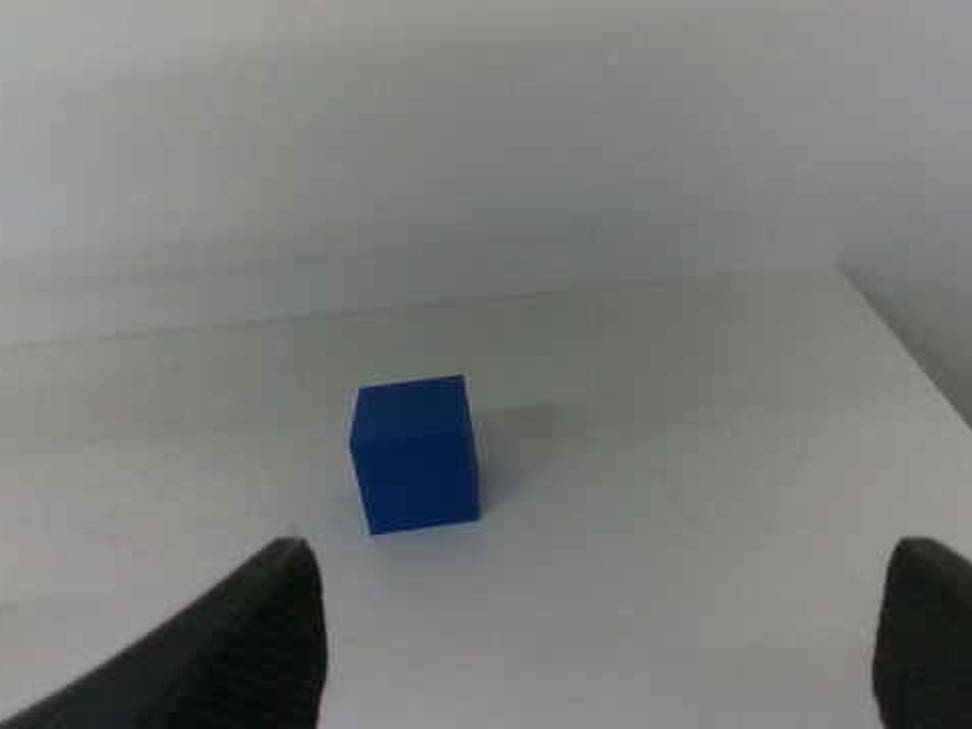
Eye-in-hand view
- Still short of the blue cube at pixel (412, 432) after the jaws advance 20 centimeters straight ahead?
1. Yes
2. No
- 1. Yes
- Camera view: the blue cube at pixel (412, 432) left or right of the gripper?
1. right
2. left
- 2. left
